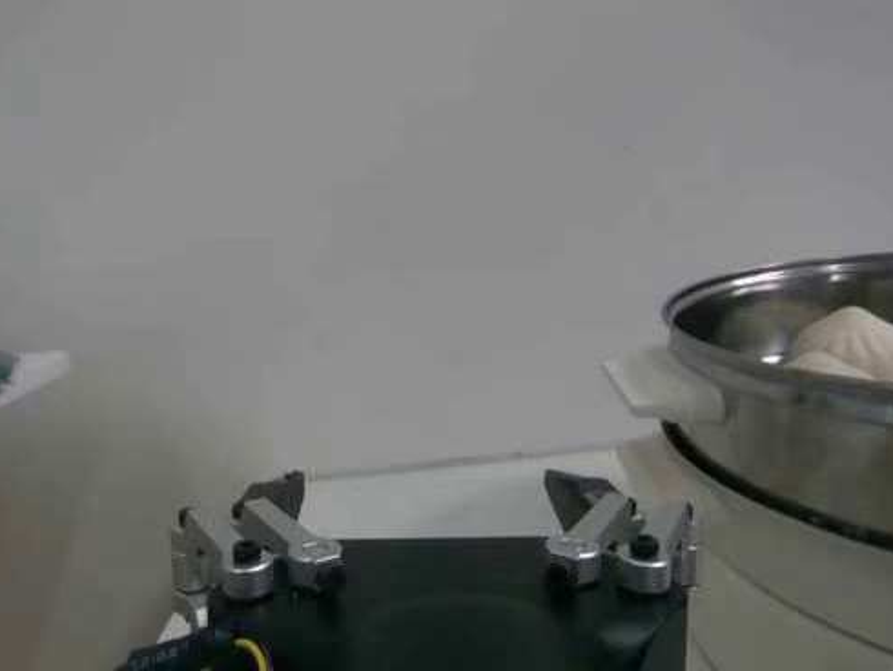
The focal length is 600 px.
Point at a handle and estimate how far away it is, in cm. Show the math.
Position in the image: (664, 391)
Endpoints: (615, 385), (715, 385)
Size in the image = 715 - 615 = 100 px
Physical size ≈ 5.2 cm
Distance = focal length × physical size / size in the image = 600 × 5.2 / 100 = 31.2 cm
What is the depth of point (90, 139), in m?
0.613
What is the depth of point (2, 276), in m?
0.657
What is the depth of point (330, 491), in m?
0.669
